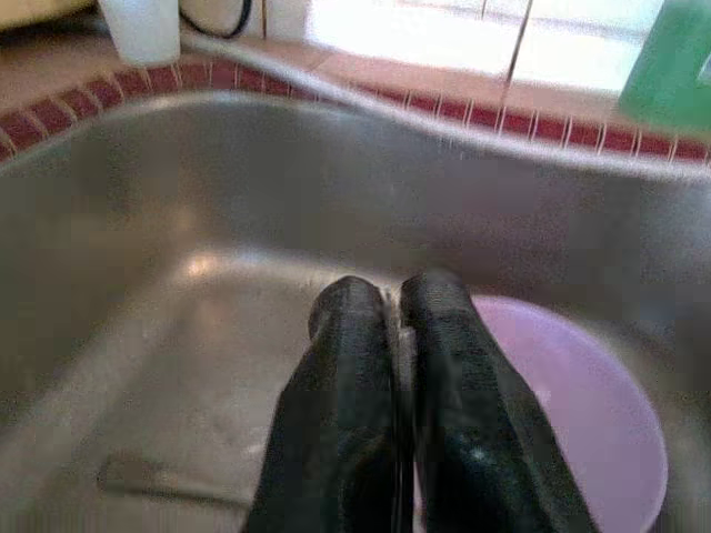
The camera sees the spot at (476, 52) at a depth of 0.30 m.
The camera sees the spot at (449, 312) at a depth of 0.07 m.
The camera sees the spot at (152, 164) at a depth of 0.26 m.
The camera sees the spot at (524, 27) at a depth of 0.29 m.
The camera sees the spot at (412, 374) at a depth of 0.07 m.
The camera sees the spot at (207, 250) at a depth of 0.30 m.
